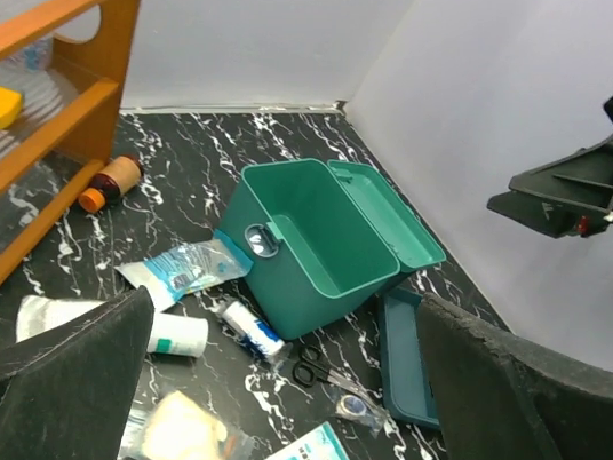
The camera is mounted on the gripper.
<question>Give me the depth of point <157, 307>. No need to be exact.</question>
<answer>516 mm</answer>
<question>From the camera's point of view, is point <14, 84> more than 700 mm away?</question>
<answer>no</answer>
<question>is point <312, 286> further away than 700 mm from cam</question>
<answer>no</answer>
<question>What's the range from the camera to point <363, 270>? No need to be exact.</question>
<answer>656 mm</answer>
